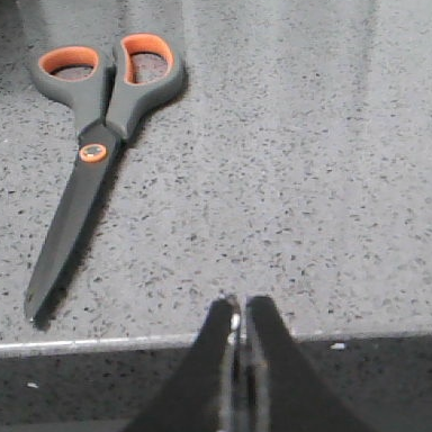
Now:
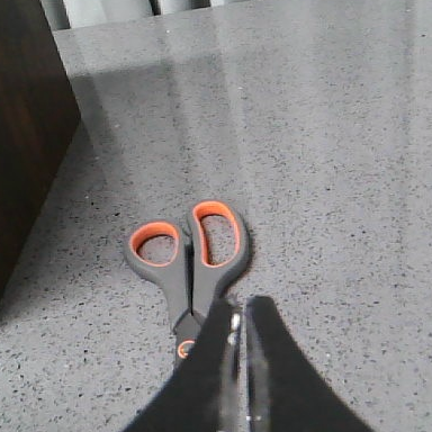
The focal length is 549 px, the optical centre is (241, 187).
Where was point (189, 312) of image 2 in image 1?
[101, 122]
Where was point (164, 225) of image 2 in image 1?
[85, 50]
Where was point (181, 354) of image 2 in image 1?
[84, 156]
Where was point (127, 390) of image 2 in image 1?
[10, 193]
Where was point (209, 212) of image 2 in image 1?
[141, 48]
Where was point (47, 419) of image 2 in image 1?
out of view
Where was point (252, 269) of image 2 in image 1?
[184, 98]
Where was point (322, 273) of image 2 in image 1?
[265, 105]
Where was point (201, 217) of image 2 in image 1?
[131, 53]
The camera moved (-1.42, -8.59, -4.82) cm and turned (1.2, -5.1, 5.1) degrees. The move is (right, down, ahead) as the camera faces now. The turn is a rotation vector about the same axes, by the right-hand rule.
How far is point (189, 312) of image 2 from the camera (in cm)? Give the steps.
Same point in image 1: (101, 122)
Lens distortion: small
Without the rotation = (101, 122) rotated by (-1.2, 5.1, -5.1) degrees = (148, 145)
Disparity in y = 145 - 312 = -167 px
Pixels from centre = 145 - 187 = -42 px
Depth = (focal length * move down - pixels from centre * move ahead) / disparity = (549 * (-8.59) - (-42) * (-4.82)) / (-167) = (-4715.91 - 202.44) / (-167) = -4918.35 / (-167) = 29.5 cm
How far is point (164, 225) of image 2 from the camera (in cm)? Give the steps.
Same point in image 1: (85, 50)
Lens distortion: small
Without the rotation = (85, 50) rotated by (-1.2, 5.1, -5.1) degrees = (127, 77)
Disparity in y = 77 - 225 = -148 px
Pixels from centre = 77 - 187 = -110 px
Depth = (focal length * move down - pixels from centre * move ahead) / disparity = (549 * (-8.59) - (-110) * (-4.82)) / (-148) = (-4715.91 - 530.2) / (-148) = -5246.11 / (-148) = 35.4 cm
